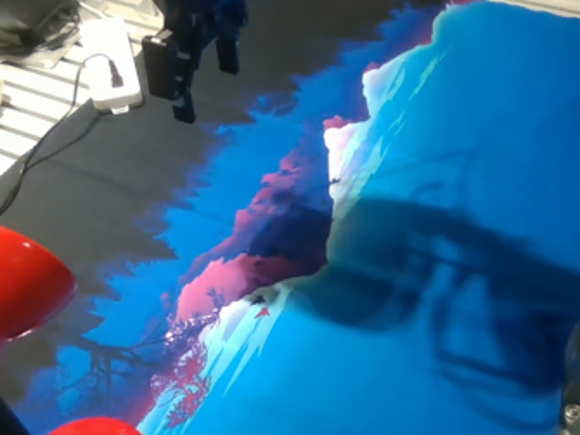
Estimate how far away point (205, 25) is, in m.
0.752
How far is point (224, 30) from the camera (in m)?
0.796
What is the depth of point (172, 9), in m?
0.723
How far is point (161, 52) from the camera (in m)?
0.723
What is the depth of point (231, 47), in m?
0.835
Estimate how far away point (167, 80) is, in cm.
74.1
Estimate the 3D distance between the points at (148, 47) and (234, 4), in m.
0.130
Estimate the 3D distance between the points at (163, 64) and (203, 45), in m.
0.063
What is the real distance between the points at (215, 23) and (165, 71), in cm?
8.3
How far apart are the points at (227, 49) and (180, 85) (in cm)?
9.9
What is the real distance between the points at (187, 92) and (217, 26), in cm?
7.4
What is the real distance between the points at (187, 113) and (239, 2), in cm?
12.7
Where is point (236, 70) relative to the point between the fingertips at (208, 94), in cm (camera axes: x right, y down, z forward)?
2.7, -3.0, 1.9
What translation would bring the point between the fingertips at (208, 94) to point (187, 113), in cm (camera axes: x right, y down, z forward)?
-1.6, 2.7, -3.9
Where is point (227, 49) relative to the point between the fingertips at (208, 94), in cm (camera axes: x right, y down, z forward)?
2.0, -4.8, 0.4
